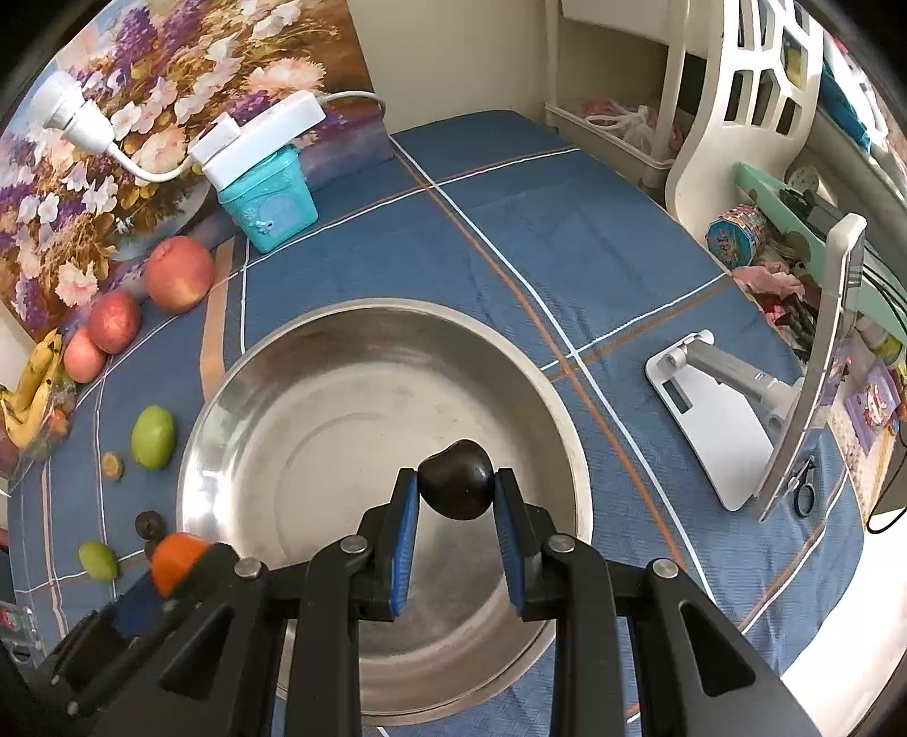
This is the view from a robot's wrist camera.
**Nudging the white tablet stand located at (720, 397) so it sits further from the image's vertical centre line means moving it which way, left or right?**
Right.

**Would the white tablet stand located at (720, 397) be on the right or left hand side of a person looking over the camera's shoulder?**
Right.

